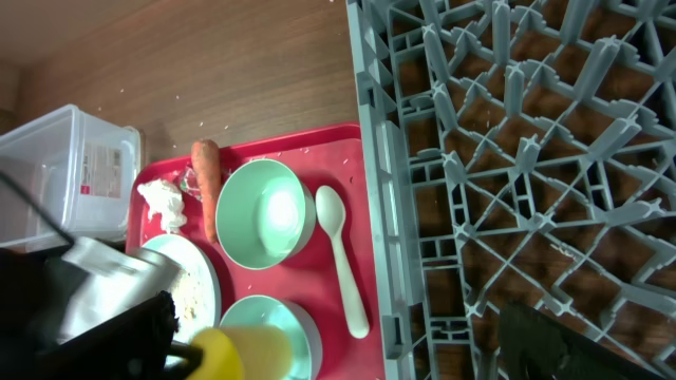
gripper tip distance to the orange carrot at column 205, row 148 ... 373 mm
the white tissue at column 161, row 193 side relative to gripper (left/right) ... left
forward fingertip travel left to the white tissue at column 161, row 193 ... 334 mm
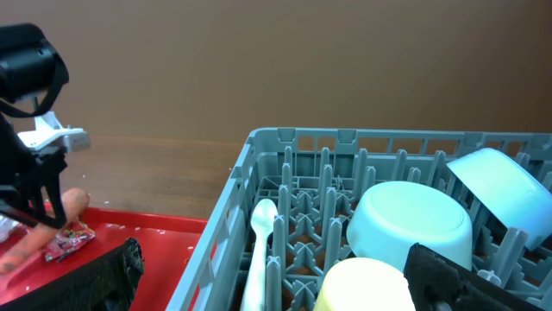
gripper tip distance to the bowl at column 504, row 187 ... 289 mm
